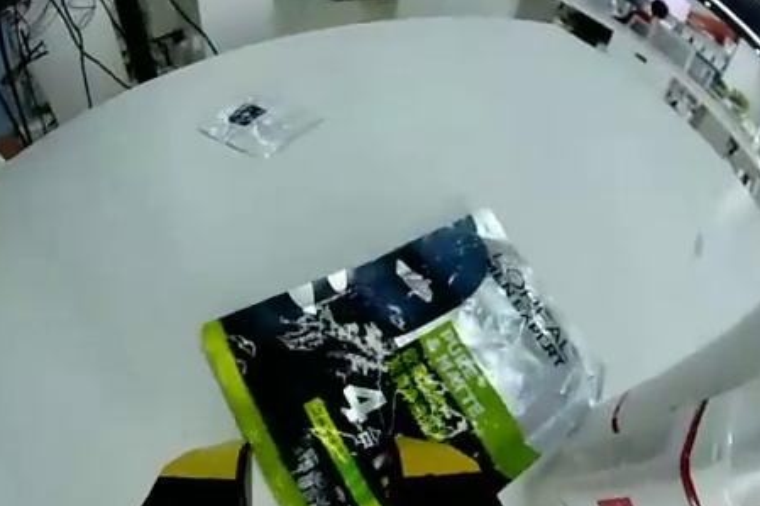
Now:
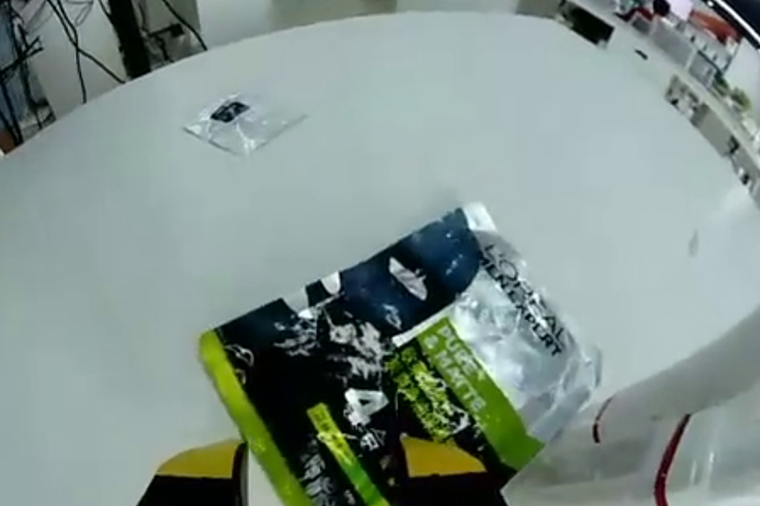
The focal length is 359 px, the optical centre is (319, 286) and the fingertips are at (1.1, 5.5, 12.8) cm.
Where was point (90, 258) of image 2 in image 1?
[101, 258]
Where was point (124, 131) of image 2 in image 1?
[132, 134]
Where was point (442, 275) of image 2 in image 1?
[449, 279]
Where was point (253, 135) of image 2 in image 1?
[270, 138]
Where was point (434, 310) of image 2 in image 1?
[438, 313]
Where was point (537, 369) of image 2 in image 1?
[539, 378]
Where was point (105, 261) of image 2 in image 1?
[116, 261]
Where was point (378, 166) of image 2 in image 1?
[389, 170]
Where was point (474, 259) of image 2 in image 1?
[482, 266]
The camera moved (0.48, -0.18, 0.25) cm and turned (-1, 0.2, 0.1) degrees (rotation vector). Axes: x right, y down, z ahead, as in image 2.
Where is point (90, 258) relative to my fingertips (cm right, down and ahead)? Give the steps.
Match in image 1: (101, 258)
Lens distortion: too large to triangulate
Estimated depth ≈ 16.2 cm
Right of the camera ≈ -12.2 cm
Down from the camera ≈ -1.5 cm
Offset = (right, down, depth) − fingertips = (-12.2, -1.5, 16.2) − (1.1, 5.5, 12.8) = (-13.3, -7.0, 3.4) cm
Would the fingertips close on that exact spot? no
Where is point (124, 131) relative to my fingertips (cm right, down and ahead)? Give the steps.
Match in image 1: (132, 134)
Lens distortion: too large to triangulate
Estimated depth ≈ 21.7 cm
Right of the camera ≈ -14.3 cm
Down from the camera ≈ -11.4 cm
Offset = (right, down, depth) − fingertips = (-14.3, -11.4, 21.7) − (1.1, 5.5, 12.8) = (-15.4, -16.9, 8.9) cm
Would the fingertips close on that exact spot? no
